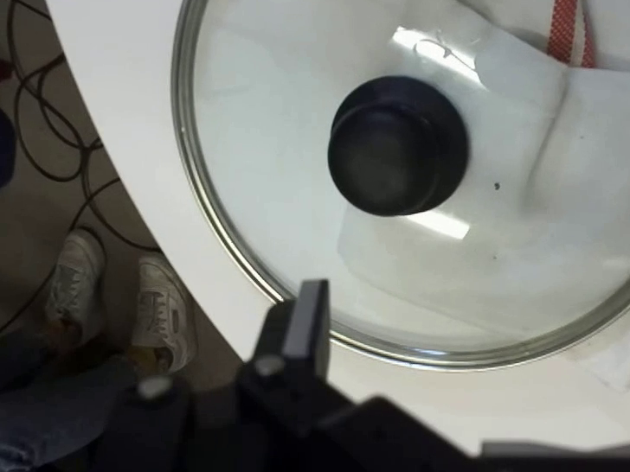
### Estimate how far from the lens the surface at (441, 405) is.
36.2 centimeters

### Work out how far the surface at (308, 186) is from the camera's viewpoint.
33.3 centimeters

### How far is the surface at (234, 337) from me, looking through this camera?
40.2 centimeters

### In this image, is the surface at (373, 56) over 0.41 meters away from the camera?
No

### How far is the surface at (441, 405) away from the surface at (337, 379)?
6.4 centimeters

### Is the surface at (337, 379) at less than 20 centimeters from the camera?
No

